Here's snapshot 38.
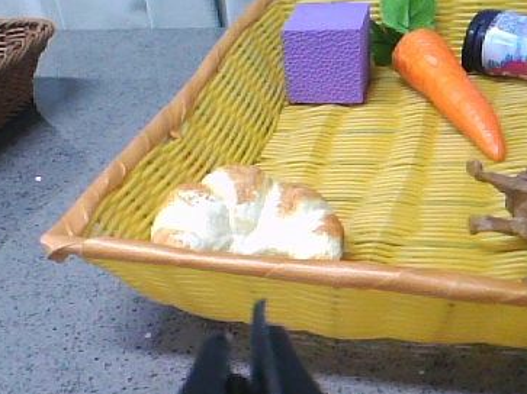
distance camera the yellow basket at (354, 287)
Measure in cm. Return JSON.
{"result_cm": 28.9}

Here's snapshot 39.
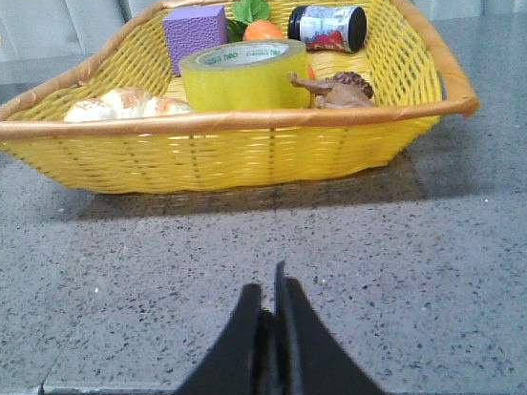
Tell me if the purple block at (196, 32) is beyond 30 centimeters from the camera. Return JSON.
{"result": true}

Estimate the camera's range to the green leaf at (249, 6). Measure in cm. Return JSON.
{"result_cm": 55.2}

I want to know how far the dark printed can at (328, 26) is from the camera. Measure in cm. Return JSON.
{"result_cm": 51.4}

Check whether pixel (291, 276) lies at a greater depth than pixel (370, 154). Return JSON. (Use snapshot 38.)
{"result": false}

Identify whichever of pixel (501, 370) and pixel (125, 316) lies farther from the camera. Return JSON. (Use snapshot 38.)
{"result": "pixel (125, 316)"}

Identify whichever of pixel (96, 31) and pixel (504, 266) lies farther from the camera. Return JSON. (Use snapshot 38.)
{"result": "pixel (96, 31)"}

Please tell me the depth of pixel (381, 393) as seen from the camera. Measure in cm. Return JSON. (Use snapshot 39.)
{"result_cm": 7.0}

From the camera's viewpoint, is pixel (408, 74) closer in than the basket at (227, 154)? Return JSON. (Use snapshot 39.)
{"result": false}

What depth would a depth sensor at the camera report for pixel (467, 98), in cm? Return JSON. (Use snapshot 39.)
{"result_cm": 24.6}

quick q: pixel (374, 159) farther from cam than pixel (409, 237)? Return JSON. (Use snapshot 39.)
{"result": true}

